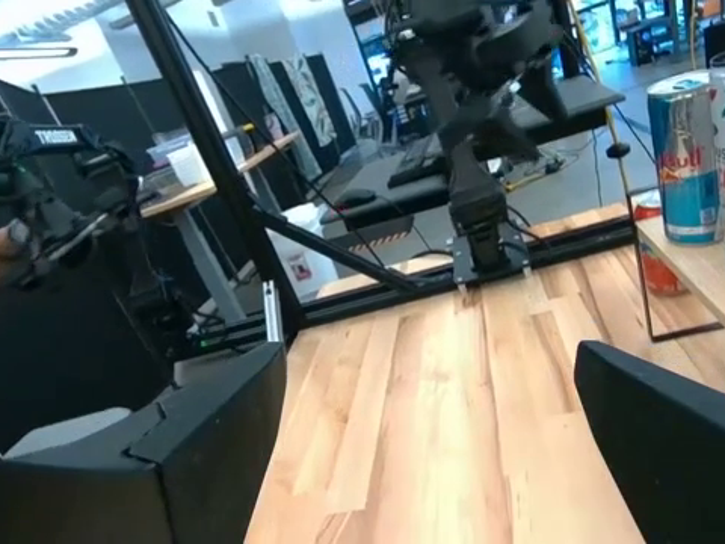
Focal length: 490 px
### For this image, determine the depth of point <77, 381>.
roughly 92.3 inches

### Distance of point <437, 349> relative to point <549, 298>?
roughly 6.9 inches

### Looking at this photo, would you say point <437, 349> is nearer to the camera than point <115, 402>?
yes

